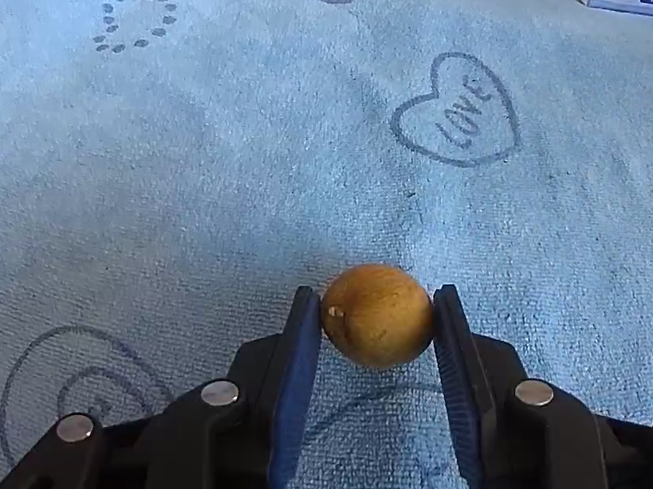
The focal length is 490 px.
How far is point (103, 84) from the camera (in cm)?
20.5
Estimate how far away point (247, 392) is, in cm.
7.9
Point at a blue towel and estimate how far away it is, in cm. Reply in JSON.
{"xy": [221, 95], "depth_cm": 21.1}
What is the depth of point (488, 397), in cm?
7.7
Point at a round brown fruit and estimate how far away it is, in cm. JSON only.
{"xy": [376, 314], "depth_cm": 10.9}
